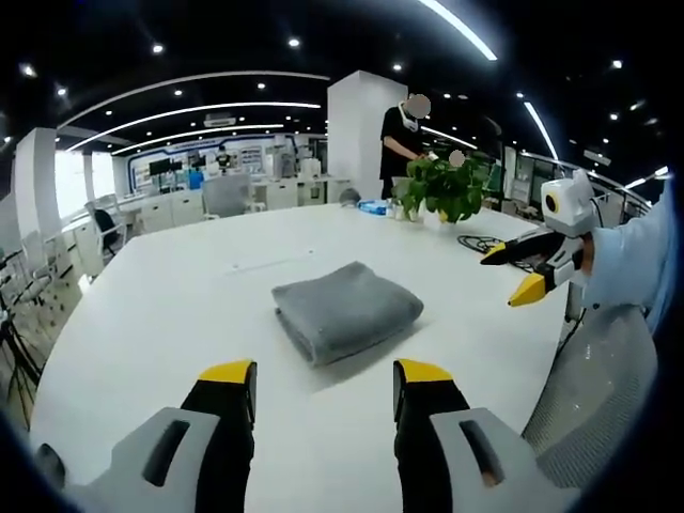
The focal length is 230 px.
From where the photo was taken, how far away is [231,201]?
2.267 meters

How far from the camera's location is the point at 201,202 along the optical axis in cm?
220.6

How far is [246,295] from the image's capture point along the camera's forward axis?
0.404 meters

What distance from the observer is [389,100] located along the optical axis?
3.084 m

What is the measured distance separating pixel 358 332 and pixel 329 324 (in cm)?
3.6

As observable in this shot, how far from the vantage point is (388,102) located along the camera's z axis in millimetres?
3089

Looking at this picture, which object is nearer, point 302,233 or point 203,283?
point 203,283

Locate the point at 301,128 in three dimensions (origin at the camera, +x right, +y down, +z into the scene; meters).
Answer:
(-0.950, -3.881, 5.832)

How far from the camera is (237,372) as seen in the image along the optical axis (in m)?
0.086

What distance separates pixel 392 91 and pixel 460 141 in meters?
2.901

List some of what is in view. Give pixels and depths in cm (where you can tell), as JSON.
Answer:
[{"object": "white pillar", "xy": [358, 128], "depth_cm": 309.1}, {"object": "table", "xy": [139, 310]}, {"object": "potted plant", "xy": [444, 184], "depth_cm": 70.3}]

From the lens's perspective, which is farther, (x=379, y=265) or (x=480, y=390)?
(x=379, y=265)

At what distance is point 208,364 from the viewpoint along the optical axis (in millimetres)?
244

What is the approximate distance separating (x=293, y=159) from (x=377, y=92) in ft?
6.152

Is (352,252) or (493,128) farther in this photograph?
(493,128)

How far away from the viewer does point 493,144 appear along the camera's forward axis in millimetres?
1530

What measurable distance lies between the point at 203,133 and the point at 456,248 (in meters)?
7.051

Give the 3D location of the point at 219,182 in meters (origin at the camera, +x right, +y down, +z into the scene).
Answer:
(-1.270, -0.870, 2.182)
